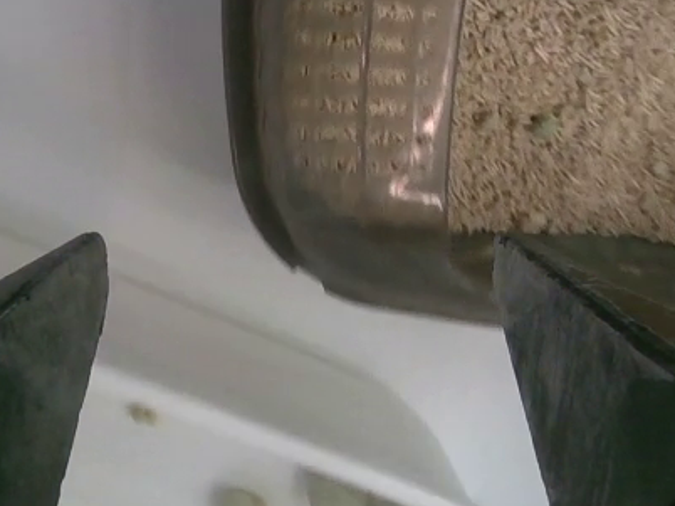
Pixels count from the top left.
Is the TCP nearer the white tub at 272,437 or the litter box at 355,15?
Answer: the litter box
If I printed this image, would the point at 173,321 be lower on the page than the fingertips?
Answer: yes
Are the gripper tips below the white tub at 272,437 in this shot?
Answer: no
